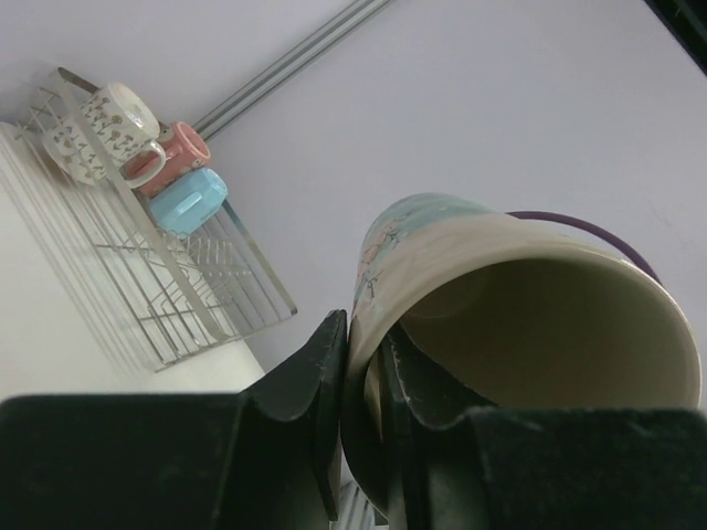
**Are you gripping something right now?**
Yes, there is a mug between my gripper fingers.

**How far into the scene is pixel [610, 130], counting from the camera? Measure in cm.**
75.6 cm.

**Okay, the mug @ [530, 320] versus pixel [472, 243]: which one's closer to the camera?**
Pixel [472, 243].

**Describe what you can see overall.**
A cream-coloured mug with a printed design is held between my dark gripper fingers, with its open rim facing the camera. Behind it, a metal wire rack holds a patterned white mug, a pink mug and a light blue one. The background is plain and pale, and the view is tilted.

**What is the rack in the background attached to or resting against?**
It is against a plain white surface that looks like a wall or panel.

